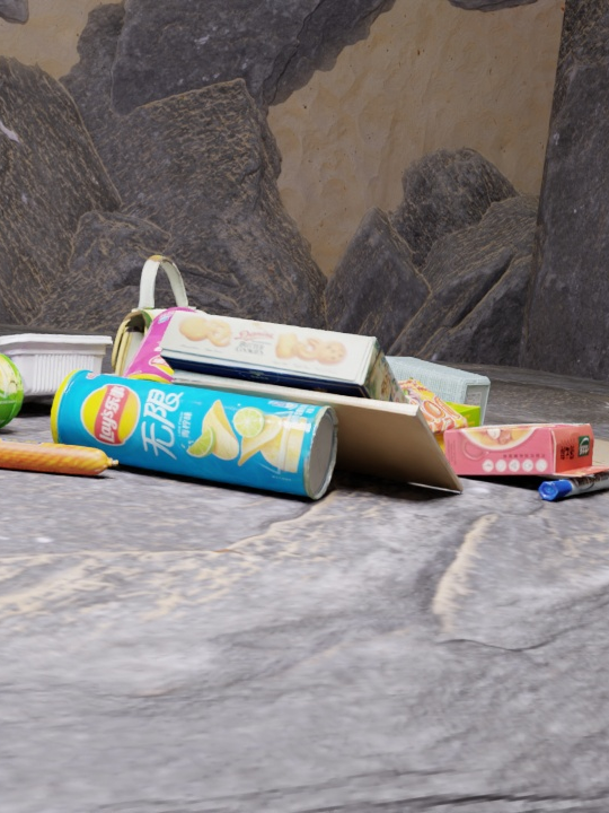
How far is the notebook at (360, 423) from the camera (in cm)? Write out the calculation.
Edges: (173, 381), (434, 436)
Physical size parallel to the image plane ≈ 21.7 cm
Size in pixels = sqrt((434 - 173)^2 + (436 - 381)^2) = 267 px
Focal length ≈ 1030 px
Depth = focal length * physical size / size in pixels = 1030 * 21.7 / 267 = 83.7 cm
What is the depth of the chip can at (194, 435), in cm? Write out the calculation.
Edges: (51, 410), (337, 453)
Physical size parallel to the image plane ≈ 22.1 cm
Size in pixels = sqrt((337 - 51)^2 + (453 - 410)^2) = 289 px
Depth = focal length * physical size / size in pixels = 1030 * 22.1 / 289 = 78.8 cm
